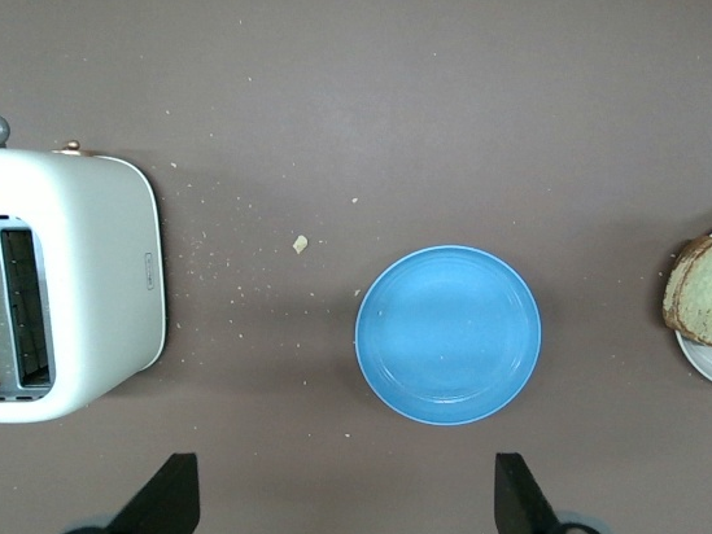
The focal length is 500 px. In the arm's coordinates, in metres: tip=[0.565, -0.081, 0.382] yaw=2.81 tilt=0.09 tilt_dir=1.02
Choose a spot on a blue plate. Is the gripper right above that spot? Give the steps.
Blue plate: pixel (449, 320)
Where the gripper would land: (378, 267)
Error right in the image ≈ 0.078 m
Error up in the image ≈ -0.060 m
Image right, in the arm's axes = (cos(yaw), sin(yaw)) = (cos(2.81), sin(2.81)) = (-0.946, 0.326)
Image up, in the arm's axes = (-sin(yaw), cos(yaw)) = (-0.326, -0.946)
Move = error right * image right + error up * image up = 0.078 * (-0.946, 0.326) + (-0.060) * (-0.326, -0.946) = (-0.054, 0.082) m
Goal = tip + move = (0.565, -0.081) + (-0.054, 0.082) = (0.511, 0.001) m
Length of the move = sqrt((-0.054)^2 + 0.082^2) = 0.098 m
Lined up (within 0.02 m)? 0.098 >= 0.02, so no
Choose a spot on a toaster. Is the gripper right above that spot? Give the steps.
Toaster: pixel (62, 223)
Where the gripper would land: (378, 267)
Error right in the image ≈ -0.240 m
Error up in the image ≈ 0.064 m
Image right, in the arm's axes = (cos(yaw), sin(yaw)) = (cos(2.81), sin(2.81)) = (-0.946, 0.326)
Image up, in the arm's axes = (-sin(yaw), cos(yaw)) = (-0.326, -0.946)
Move = error right * image right + error up * image up = -0.240 * (-0.946, 0.326) + 0.064 * (-0.326, -0.946) = (0.206, -0.139) m
Goal = tip + move = (0.565, -0.081) + (0.206, -0.139) = (0.771, -0.220) m
Length of the move = sqrt(0.206^2 + (-0.139)^2) = 0.249 m
Lined up (within 0.02 m)? 0.249 >= 0.02, so no
